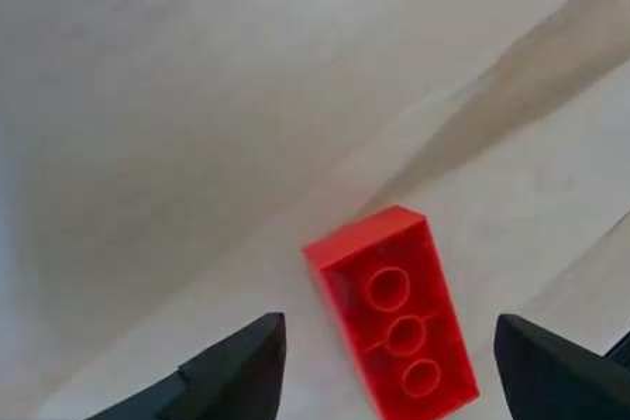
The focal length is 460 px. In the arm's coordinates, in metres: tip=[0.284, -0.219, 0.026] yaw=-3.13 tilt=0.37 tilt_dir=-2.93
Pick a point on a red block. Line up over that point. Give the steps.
Red block: at (374, 261)
Spot straight below the gripper: (365, 305)
Offset right in the picture: about 0.003 m
Offset up in the picture: about 0.013 m
Picture right, in the arm's axes = (cos(yaw), sin(yaw)) = (cos(-3.13), sin(-3.13)) = (-1.000, -0.012)
Picture up, in the arm's axes = (-sin(yaw), cos(yaw)) = (0.012, -1.000)
Move = offset right * picture right + offset up * picture up = 0.003 * (-1.000, -0.012) + 0.013 * (0.012, -1.000) = (-0.003, -0.013) m
New position = tip + move = (0.284, -0.219) + (-0.003, -0.013) = (0.281, -0.232) m
Distance to move = sqrt((-0.003)^2 + (-0.013)^2) = 0.013 m
Lined up before moving (within 0.02 m)? 0.013 < 0.02, so yes
